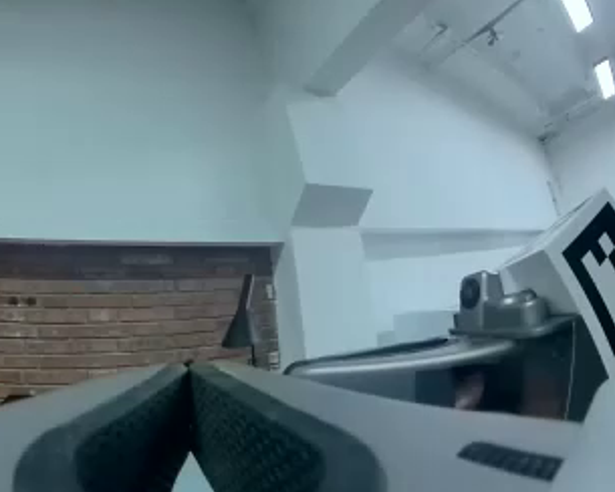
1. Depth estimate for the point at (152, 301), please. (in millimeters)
1111 millimeters.
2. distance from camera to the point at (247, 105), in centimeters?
143.1 centimeters.
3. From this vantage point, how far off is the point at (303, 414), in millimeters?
76 millimeters.
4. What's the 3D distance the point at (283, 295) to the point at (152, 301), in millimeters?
583 millimeters.
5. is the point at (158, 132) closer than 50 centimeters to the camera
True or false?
False.
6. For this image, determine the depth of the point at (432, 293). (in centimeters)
213.1 centimeters.
